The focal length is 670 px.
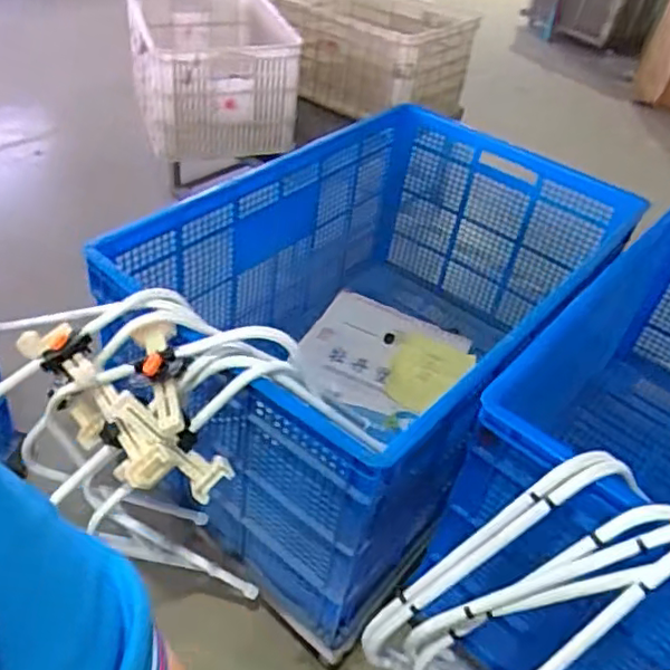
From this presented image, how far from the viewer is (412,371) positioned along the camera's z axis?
185.9 centimetres

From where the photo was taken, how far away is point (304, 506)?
3.655 ft

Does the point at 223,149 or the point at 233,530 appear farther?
the point at 223,149

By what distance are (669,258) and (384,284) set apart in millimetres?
844

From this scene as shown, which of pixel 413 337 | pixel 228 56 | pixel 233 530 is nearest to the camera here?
pixel 233 530

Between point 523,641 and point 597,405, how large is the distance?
931mm

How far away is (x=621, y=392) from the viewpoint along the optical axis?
1962 millimetres

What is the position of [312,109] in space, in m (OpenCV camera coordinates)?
(-0.082, -0.810, 2.369)

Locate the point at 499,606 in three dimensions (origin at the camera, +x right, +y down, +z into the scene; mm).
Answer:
(206, 342, 898)

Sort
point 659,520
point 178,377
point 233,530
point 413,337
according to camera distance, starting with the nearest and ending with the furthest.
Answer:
point 659,520
point 178,377
point 233,530
point 413,337

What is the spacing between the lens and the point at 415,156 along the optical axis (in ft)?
6.25

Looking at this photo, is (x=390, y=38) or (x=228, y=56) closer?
(x=228, y=56)

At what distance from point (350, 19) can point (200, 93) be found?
2.108ft

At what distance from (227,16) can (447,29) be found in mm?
736

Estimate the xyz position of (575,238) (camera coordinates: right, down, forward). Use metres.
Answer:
(0.601, -0.245, 1.722)

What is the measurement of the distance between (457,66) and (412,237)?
65.8 centimetres

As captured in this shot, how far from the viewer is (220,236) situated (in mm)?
1481

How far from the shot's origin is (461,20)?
2.12m

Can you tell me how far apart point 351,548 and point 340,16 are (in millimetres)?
1802

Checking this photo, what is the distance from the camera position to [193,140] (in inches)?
77.44

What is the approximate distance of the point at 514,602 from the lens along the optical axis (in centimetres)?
89.5

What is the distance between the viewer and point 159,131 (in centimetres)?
197.3

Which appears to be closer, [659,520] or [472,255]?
[659,520]
